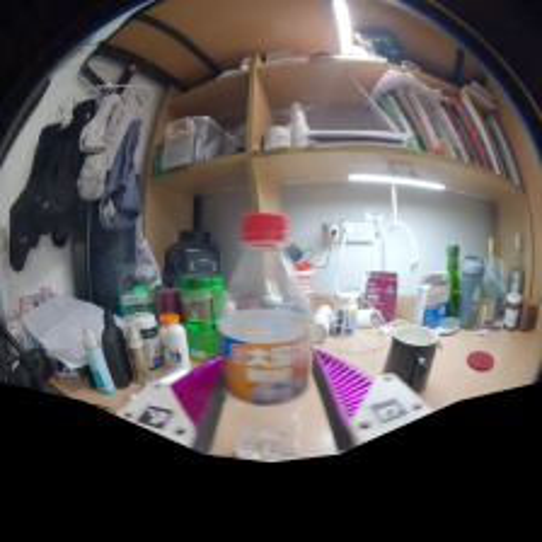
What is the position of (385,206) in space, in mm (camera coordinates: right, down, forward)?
(454, -252, 731)

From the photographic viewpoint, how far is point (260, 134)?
0.511 metres

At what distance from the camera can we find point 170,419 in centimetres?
6.0

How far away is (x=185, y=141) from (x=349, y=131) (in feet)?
1.479

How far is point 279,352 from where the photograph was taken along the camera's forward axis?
0.356 ft

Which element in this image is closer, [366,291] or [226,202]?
[366,291]

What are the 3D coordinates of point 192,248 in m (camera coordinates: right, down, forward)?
(-0.235, -0.064, 0.589)

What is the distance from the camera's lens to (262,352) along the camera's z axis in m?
0.108

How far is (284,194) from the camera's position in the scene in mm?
838

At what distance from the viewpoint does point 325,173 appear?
58.1cm

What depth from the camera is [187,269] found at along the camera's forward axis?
1.872ft

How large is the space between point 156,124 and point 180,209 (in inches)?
14.75

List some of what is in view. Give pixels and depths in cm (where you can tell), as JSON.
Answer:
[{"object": "clear plastic water bottle", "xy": [267, 303]}, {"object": "black cup", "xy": [412, 359], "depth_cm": 24.5}, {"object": "green bottle", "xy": [204, 303], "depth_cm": 38.9}, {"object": "wall", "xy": [27, 160]}]

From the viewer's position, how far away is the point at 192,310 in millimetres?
385

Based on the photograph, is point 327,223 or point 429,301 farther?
point 327,223

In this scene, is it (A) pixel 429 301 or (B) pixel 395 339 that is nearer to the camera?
(B) pixel 395 339

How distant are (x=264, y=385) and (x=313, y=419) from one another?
0.199 meters

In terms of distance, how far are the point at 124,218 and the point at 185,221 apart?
1.205 feet
